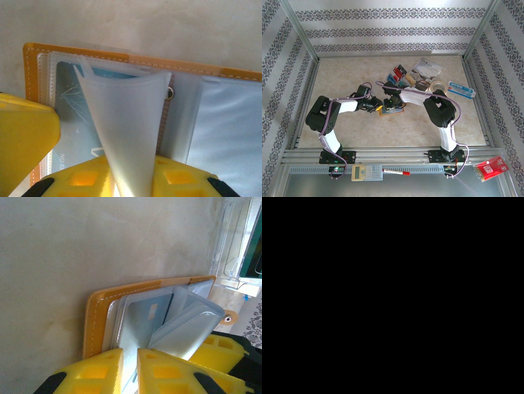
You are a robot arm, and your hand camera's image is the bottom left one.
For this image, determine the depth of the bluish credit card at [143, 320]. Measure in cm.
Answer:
9.8 cm.
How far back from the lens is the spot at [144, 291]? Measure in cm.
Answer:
9.4 cm.
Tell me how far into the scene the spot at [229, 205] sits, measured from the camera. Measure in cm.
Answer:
14.7 cm.
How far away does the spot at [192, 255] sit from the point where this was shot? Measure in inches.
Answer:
5.3 in.
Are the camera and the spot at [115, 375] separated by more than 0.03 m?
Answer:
Yep.
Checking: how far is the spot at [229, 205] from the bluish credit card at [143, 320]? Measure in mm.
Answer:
139 mm.
